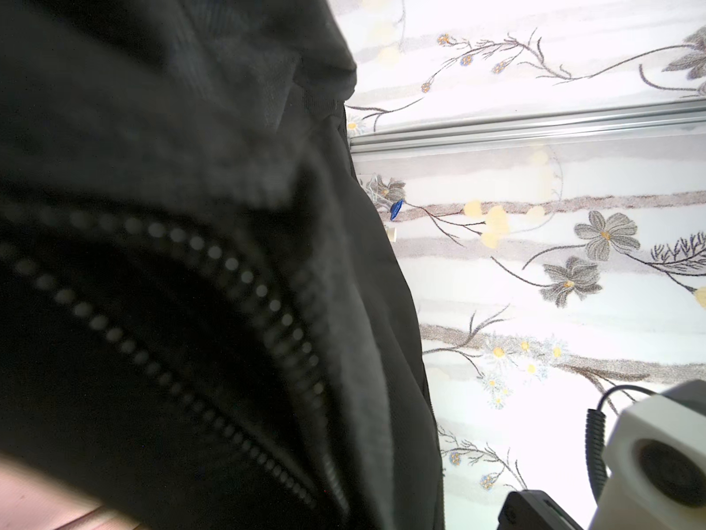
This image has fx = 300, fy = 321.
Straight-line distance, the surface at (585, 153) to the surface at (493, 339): 40.2 cm.
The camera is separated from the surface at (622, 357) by 56.6 cm.
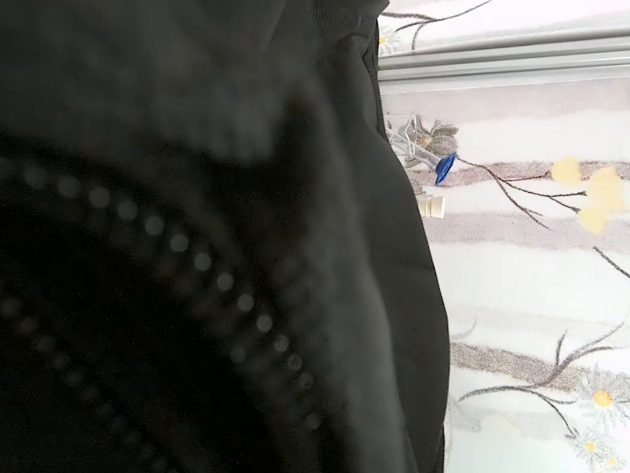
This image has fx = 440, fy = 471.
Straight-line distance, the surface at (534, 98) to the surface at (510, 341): 33.7 cm.
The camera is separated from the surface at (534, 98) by 67.9 cm.
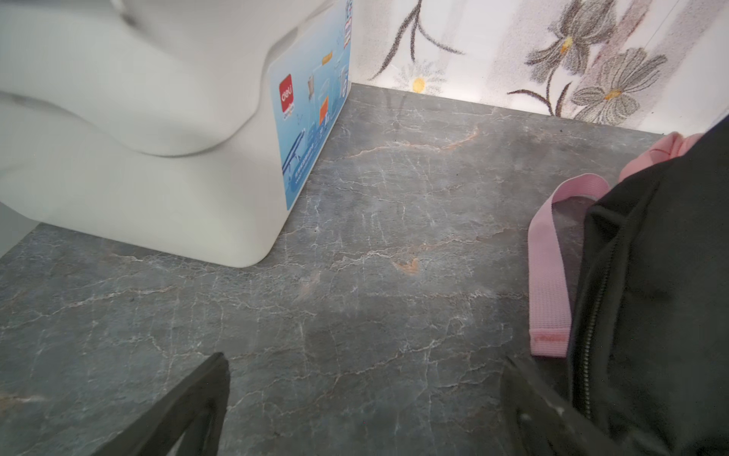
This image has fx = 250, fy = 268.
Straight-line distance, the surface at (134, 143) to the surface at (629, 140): 51.2 cm.
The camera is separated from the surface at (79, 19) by 7.0 cm.
